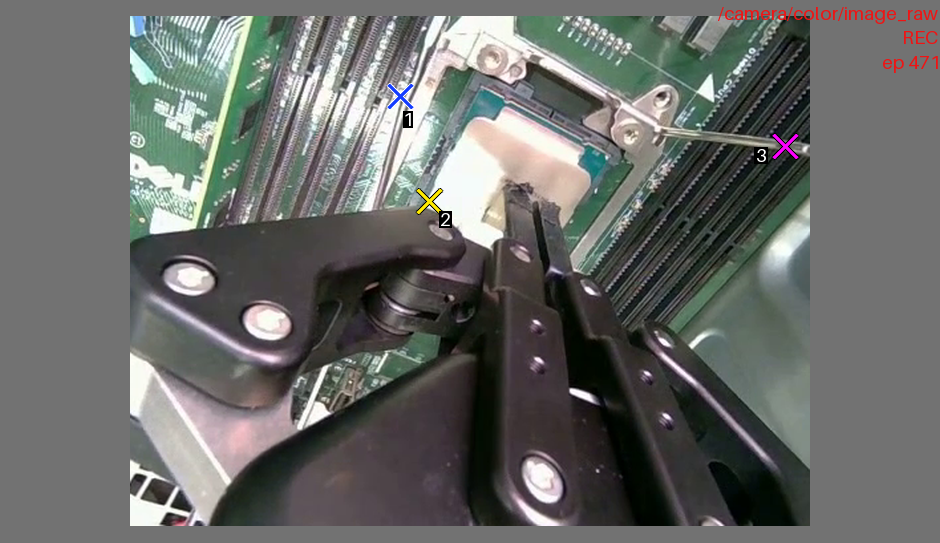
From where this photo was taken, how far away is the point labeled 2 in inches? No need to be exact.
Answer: 7
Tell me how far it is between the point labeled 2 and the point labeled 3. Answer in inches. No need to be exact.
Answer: 4
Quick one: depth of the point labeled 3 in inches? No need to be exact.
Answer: 4
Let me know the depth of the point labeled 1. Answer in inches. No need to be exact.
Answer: 6
